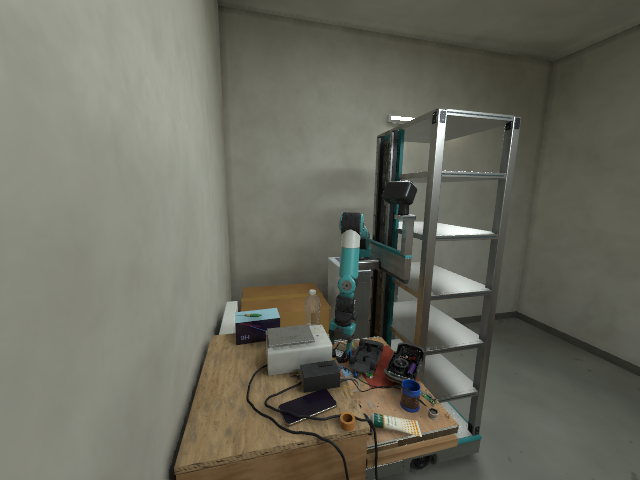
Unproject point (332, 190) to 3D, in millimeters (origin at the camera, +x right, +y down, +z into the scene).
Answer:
(105, -417, 2264)

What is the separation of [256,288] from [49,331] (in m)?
1.81

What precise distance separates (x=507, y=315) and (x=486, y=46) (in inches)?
104.68

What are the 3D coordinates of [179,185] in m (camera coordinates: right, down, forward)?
(-0.389, -0.151, 0.745)

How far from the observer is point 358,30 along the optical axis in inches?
82.52

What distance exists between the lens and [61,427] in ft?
0.90

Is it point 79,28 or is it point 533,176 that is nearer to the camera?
point 79,28

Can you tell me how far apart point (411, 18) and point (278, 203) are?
1.67 meters

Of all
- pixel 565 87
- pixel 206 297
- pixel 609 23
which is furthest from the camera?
pixel 565 87

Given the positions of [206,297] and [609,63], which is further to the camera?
[609,63]

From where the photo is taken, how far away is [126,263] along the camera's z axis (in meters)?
0.42

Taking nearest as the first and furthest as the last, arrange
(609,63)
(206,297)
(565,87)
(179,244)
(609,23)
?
(179,244), (206,297), (609,23), (609,63), (565,87)

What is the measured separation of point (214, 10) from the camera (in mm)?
1649

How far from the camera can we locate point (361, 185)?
2.32m

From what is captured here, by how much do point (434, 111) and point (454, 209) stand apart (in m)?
1.77

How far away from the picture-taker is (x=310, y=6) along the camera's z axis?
6.064 ft

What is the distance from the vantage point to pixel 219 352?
0.98 metres

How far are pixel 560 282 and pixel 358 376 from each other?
2.66m

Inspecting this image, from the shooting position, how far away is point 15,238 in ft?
0.75

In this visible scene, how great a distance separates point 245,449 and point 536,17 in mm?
3003

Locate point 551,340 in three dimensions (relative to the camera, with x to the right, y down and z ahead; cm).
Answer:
(217.8, 94.5, 253.1)

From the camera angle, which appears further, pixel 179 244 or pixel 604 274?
pixel 604 274

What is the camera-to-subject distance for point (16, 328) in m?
0.23
